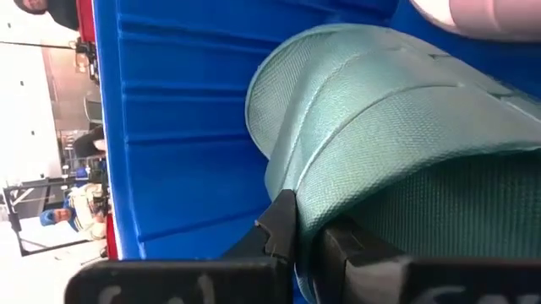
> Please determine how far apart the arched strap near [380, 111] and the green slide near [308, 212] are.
Roughly 1.5 inches.
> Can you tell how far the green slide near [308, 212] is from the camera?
Depth: 3.3 inches.
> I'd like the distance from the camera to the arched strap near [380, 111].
3.4 inches from the camera.
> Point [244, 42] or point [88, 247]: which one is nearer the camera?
Point [244, 42] sits closer.
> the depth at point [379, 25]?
Estimated at 7.6 inches.
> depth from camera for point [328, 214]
I'd estimate 3.1 inches.
